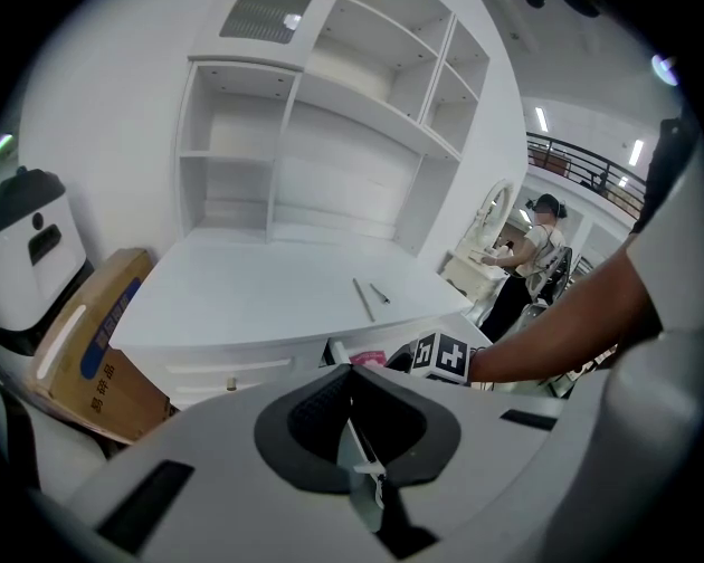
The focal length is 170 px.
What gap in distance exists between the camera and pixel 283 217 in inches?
26.81

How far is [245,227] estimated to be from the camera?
54.8 cm

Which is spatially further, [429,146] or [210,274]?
[429,146]

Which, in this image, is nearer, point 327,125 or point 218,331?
point 218,331

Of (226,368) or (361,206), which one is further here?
(361,206)

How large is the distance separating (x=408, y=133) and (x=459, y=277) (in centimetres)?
119.8

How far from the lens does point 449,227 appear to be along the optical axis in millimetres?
1210

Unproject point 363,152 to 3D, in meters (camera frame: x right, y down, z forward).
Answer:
(0.055, -0.582, 0.654)

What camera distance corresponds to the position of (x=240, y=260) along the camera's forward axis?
15.25 inches

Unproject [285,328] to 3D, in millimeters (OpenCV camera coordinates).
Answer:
(-114, 82, 272)

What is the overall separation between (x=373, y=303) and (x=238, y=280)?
316 millimetres

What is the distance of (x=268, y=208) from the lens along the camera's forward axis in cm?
44.4

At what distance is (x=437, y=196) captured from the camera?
28.39 inches

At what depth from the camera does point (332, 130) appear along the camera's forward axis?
553 millimetres

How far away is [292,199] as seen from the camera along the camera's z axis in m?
0.67

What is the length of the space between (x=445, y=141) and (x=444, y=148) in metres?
0.03

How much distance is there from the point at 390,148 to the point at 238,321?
91.0 centimetres
